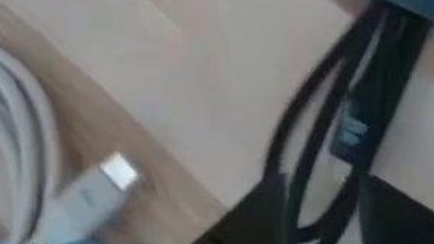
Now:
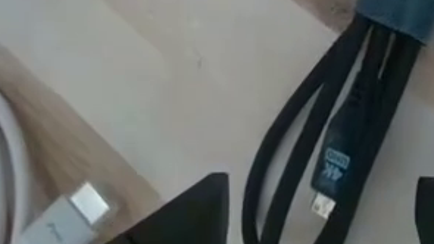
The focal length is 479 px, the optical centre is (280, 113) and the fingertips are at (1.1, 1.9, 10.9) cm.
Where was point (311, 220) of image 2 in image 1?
[329, 182]
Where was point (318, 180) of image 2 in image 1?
[336, 145]
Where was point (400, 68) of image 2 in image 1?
[412, 46]
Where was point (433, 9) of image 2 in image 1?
out of view
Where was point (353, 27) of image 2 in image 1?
[372, 8]
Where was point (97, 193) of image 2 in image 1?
[126, 162]
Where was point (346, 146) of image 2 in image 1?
[363, 115]
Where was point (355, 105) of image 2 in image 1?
[371, 78]
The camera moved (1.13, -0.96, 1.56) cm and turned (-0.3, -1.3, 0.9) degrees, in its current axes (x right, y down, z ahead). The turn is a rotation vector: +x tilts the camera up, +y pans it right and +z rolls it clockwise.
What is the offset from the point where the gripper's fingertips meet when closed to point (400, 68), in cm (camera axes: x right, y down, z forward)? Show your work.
In image 1: (412, 46)
Lens distortion: small
Without the rotation = (412, 46) rotated by (0.3, 1.3, -0.9) degrees = (423, 41)
Shift in y = 41 - 68 = -27 px
Pixels from centre = 41 - 113 = -72 px
Depth = (focal length · move down - pixels from centre · move ahead) / shift = (479 · (-0.96) - (-72) · 1.56) / (-27) = (-459.84 - (-112.32)) / (-27) = -347.52 / (-27) = 12.9 cm
Right of the camera = (x - centre x) · depth / focal length = (400 - 280) · 12.9 / 479 = 3.2 cm
Down from the camera = (y - centre y) · depth / focal length = (68 - 113) · 12.9 / 479 = -1.2 cm
From the fingertips = (right, down, depth) - fingertips = (3.2, -1.2, 12.9) - (1.1, 1.9, 10.9) = (2.1, -3.1, 2.0) cm
If I closed now, would that point be between the fingertips? no
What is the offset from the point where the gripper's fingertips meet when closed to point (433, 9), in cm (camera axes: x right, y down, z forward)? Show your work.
In image 1: out of view, so can't triangulate
Depth by eye ≈ 12.7 cm
Right of the camera = (x - centre x) · depth / focal length = (433 - 280) · 12.7 / 479 = 4.1 cm
Down from the camera = (y - centre y) · depth / focal length = (9 - 113) · 12.7 / 479 = -2.8 cm
From the fingertips = (right, down, depth) - fingertips = (4.1, -2.8, 12.7) - (1.1, 1.9, 10.9) = (3.0, -4.7, 1.8) cm
If I closed now, would that point be between the fingertips? no
